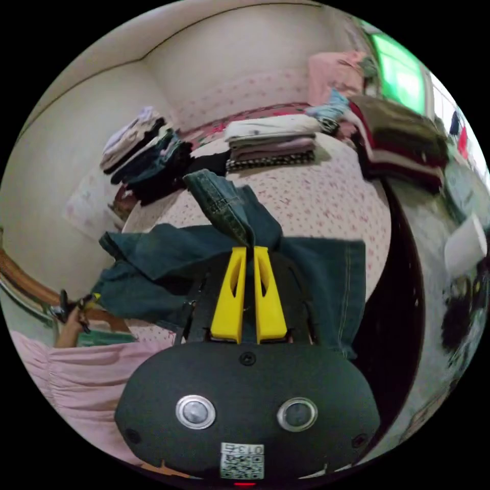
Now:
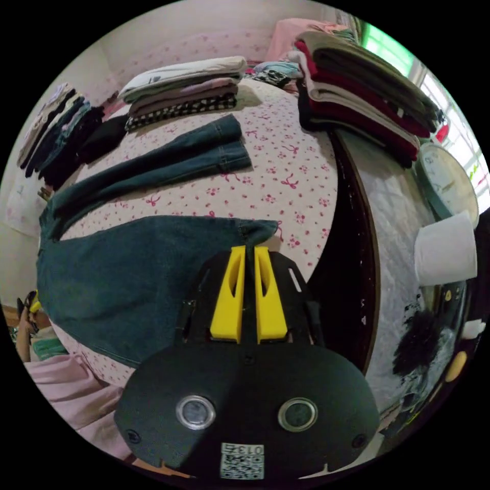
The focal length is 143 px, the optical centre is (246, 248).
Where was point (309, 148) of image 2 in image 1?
[371, 194]
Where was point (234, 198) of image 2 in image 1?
[334, 228]
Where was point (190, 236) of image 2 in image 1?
[313, 249]
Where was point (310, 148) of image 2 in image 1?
[371, 193]
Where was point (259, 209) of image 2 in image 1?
[349, 235]
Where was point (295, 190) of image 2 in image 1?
[367, 223]
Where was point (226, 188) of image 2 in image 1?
[328, 222]
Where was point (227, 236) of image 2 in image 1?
[336, 249]
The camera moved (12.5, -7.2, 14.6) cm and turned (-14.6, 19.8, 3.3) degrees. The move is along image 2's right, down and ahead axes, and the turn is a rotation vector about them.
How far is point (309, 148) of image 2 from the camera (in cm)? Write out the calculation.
In image 1: (371, 194)
Lens distortion: too large to triangulate
Estimated depth ≈ 25.4 cm
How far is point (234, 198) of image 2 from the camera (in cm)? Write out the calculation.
In image 1: (334, 228)
Lens distortion: too large to triangulate
Estimated depth ≈ 22.2 cm
